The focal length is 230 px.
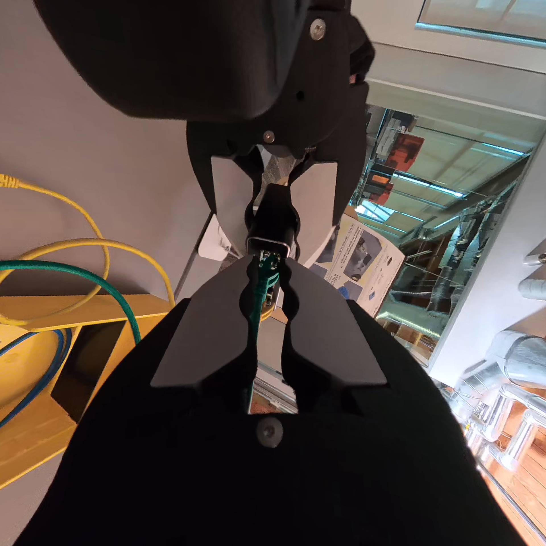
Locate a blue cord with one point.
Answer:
[50,375]

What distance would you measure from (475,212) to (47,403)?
5.108 meters

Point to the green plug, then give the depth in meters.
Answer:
[263,285], 0.133 meters

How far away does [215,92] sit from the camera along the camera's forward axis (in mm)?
41

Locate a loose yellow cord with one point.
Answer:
(97, 242)

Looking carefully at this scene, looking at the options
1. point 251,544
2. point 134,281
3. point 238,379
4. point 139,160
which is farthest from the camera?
point 134,281

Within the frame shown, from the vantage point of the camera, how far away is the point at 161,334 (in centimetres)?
7.9

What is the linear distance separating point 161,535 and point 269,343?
15.592 ft

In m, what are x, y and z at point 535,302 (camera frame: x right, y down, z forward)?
(2.642, 0.296, 2.302)

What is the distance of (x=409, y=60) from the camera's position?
2576 millimetres

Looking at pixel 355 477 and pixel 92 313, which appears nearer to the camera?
pixel 355 477

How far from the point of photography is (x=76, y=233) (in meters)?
0.320

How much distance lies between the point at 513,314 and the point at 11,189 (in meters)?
3.478

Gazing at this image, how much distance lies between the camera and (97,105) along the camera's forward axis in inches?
11.00

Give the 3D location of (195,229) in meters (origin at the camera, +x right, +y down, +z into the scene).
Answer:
(-0.188, -0.106, 0.554)

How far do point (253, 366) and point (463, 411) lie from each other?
122.45 inches

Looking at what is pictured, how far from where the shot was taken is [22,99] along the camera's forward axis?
0.223 m

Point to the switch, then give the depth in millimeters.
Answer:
[273, 218], 150 millimeters

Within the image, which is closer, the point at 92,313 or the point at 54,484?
the point at 54,484

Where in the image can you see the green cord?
(88, 277)

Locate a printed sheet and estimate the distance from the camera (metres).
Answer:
[363,266], 0.602 metres

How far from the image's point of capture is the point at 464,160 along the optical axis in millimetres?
3878

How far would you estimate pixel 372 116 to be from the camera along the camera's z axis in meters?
3.347
